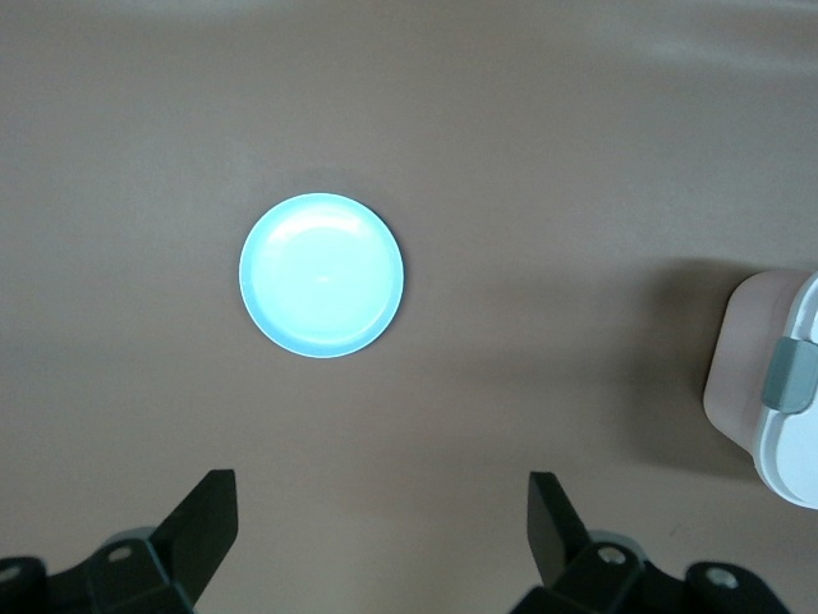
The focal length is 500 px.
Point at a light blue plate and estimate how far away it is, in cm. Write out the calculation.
Location: (322, 265)
Edges: (239, 275), (403, 275)
Span in pixels = 403 - 239 = 164 px
True span ≈ 18.5 cm
Depth = focal length × true span / span in pixels = 500 × 18.5 / 164 = 56.4 cm
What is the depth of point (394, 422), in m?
0.599
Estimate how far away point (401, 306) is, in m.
0.580
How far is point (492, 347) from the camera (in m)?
0.586
